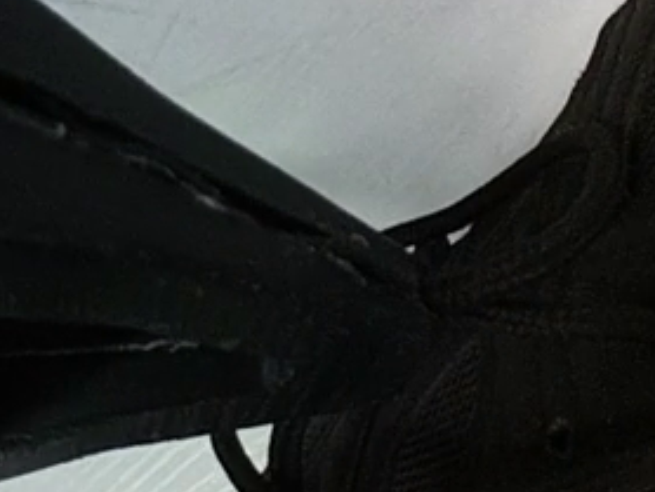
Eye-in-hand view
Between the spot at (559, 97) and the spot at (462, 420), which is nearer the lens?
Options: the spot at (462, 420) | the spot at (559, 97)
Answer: the spot at (462, 420)
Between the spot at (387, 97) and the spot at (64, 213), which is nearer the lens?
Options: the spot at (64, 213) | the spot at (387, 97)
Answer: the spot at (64, 213)
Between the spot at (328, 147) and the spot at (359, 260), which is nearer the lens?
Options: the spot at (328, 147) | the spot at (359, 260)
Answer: the spot at (359, 260)
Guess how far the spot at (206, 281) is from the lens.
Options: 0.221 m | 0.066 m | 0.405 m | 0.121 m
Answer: 0.066 m
